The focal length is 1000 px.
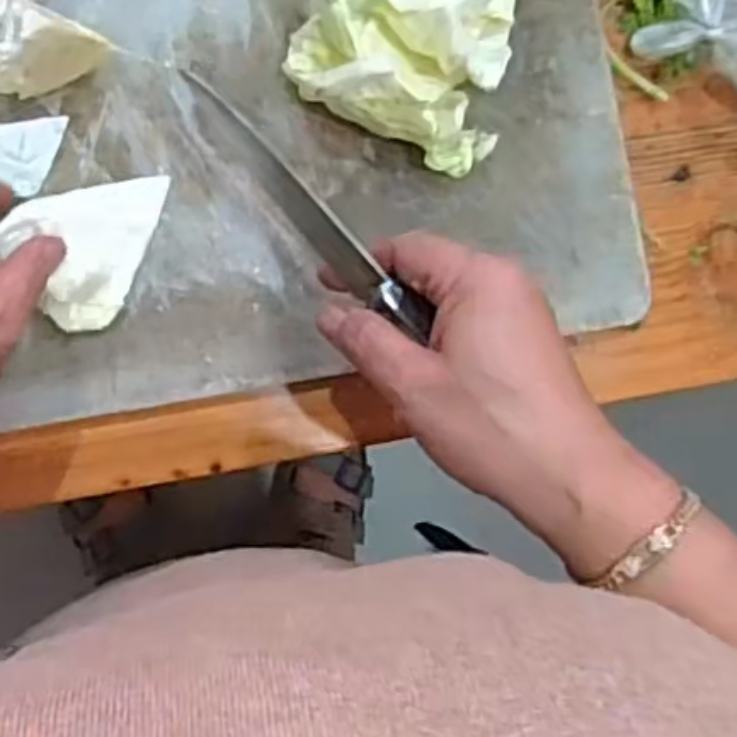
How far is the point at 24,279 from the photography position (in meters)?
0.375

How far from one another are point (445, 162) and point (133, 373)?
0.170m

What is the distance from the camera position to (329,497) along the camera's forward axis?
1127 millimetres

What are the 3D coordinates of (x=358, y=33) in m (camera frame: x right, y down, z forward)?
(-0.004, -0.150, 0.437)

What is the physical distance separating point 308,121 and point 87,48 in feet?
0.346

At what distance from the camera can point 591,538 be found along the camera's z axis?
344 mm

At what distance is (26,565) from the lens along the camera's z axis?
1.062 meters

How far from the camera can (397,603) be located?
265mm

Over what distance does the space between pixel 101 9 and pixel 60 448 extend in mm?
200

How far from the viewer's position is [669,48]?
48.4 cm

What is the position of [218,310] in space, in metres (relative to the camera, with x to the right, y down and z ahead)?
(-0.068, -0.026, 0.447)

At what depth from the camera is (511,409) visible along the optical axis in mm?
345

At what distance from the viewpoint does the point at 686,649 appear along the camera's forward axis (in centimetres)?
23.9

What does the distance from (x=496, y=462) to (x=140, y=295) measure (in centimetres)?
18.1

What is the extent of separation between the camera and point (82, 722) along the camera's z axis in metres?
0.212

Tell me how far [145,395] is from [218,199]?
0.095m

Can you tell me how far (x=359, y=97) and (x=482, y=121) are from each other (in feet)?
0.250

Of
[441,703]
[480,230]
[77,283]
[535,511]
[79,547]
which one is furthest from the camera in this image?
[79,547]

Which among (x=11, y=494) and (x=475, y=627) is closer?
(x=475, y=627)

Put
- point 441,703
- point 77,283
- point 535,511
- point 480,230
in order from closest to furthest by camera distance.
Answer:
point 441,703
point 535,511
point 77,283
point 480,230

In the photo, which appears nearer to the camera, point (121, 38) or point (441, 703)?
point (441, 703)

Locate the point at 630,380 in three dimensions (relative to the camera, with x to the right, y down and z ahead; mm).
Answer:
(125, 5, 500)

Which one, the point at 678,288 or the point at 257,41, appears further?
the point at 678,288
